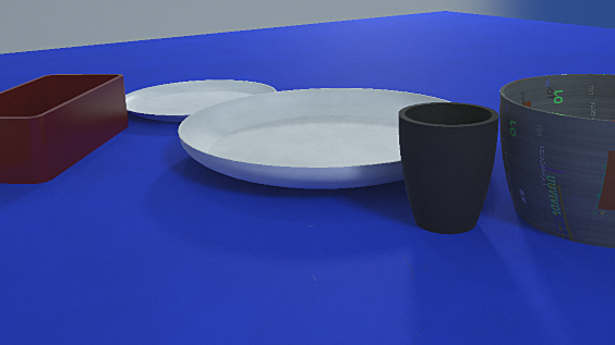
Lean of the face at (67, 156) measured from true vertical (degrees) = 0
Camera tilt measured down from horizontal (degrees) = 19
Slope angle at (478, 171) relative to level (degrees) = 83
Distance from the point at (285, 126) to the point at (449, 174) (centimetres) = 21
